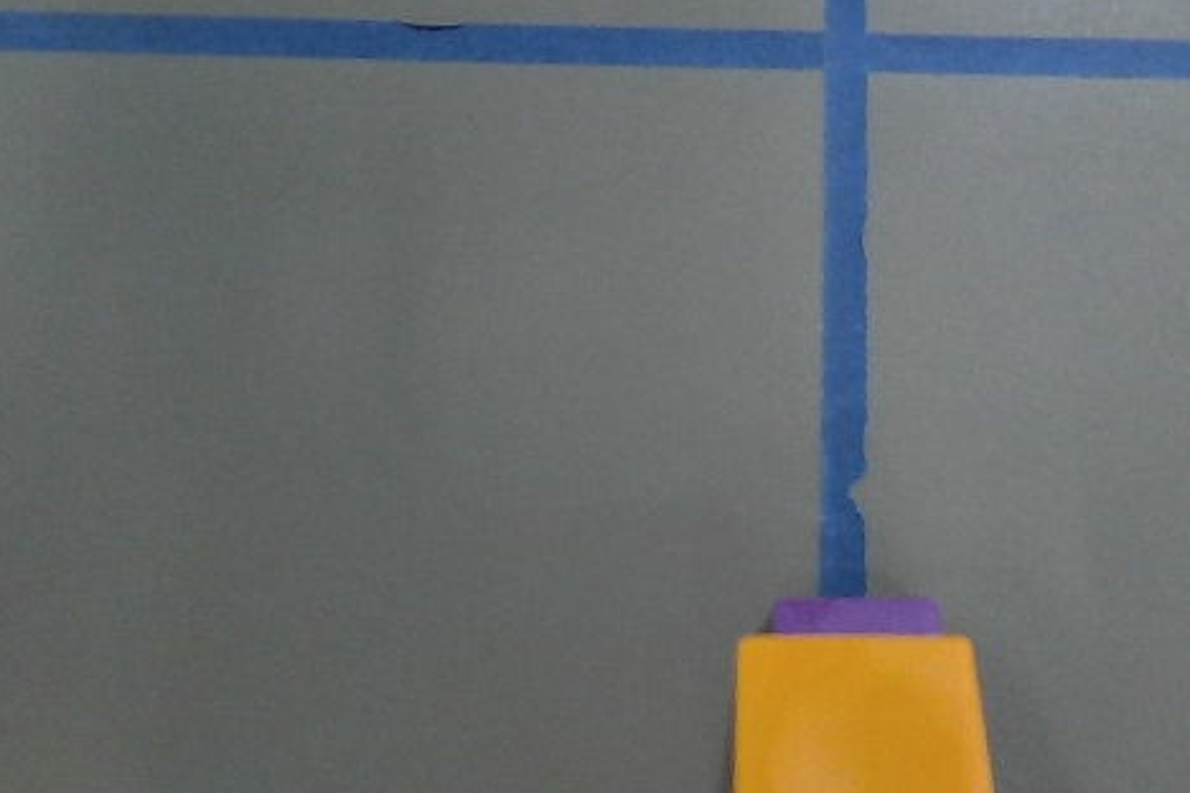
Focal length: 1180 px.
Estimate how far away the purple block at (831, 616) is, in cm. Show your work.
Physical size: about 3.2 cm
Edge pixels: (771, 616), (942, 616)
Size in the image = 942 - 771 = 171 px
Depth = focal length * physical size / size in the image = 1180 * 3.2 / 171 = 22.1 cm
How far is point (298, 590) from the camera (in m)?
0.239
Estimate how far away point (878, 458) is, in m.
0.249
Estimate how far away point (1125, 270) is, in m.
0.261
